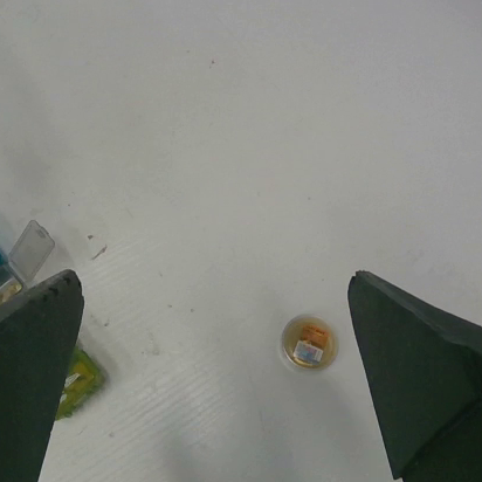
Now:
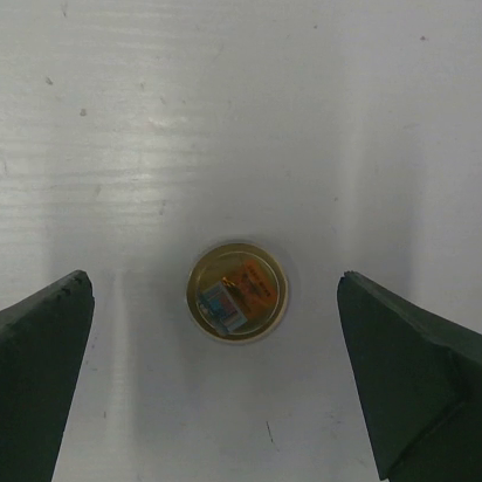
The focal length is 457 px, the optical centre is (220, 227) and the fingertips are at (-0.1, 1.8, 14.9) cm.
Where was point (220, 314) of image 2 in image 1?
[309, 356]
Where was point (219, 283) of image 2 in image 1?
[299, 341]
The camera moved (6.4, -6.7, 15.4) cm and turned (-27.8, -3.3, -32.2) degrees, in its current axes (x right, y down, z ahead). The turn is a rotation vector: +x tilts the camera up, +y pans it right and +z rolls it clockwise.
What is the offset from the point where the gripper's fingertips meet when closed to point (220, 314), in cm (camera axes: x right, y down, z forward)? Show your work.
In image 1: (309, 356)
Lens distortion: small
With the camera's turn undone = (309, 356) rotated by (27.8, 3.3, 32.2) degrees = (312, 176)
Disparity in y = 176 - 314 = -138 px
Pixels from centre = 176 - 227 = -51 px
Depth = (focal length * move down - pixels from centre * move ahead) / disparity = (457 * (-6.7) - (-51) * 15.4) / (-138) = (-3061.9 - (-785.4)) / (-138) = -2276.5 / (-138) = 16.5 cm
Right of the camera = (x - centre x) * depth / focal length = (220 - 220) * 16.5 / 457 = 0.0 cm
Down from the camera = (y - centre y) * depth / focal length = (314 - 227) * 16.5 / 457 = 3.1 cm
Offset = (right, down, depth) - fingertips = (0.0, 3.1, 16.5) - (-0.1, 1.8, 14.9) = (0.1, 1.3, 1.6) cm
If I closed now, would that point be between the fingertips? no
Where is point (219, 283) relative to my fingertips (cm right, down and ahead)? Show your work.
In image 1: (299, 341)
Lens distortion: small
With the camera's turn undone = (299, 341) rotated by (27.8, 3.3, 32.2) degrees = (312, 159)
Disparity in y = 159 - 283 = -124 px
Pixels from centre = 159 - 227 = -68 px
Depth = (focal length * move down - pixels from centre * move ahead) / disparity = (457 * (-6.7) - (-68) * 15.4) / (-124) = (-3061.9 - (-1047.2)) / (-124) = -2014.7 / (-124) = 16.2 cm
Right of the camera = (x - centre x) * depth / focal length = (219 - 220) * 16.2 / 457 = 0.0 cm
Down from the camera = (y - centre y) * depth / focal length = (283 - 227) * 16.2 / 457 = 2.0 cm
Offset = (right, down, depth) - fingertips = (0.0, 2.0, 16.2) - (-0.1, 1.8, 14.9) = (0.1, 0.2, 1.3) cm
If I closed now, would that point be between the fingertips? maybe
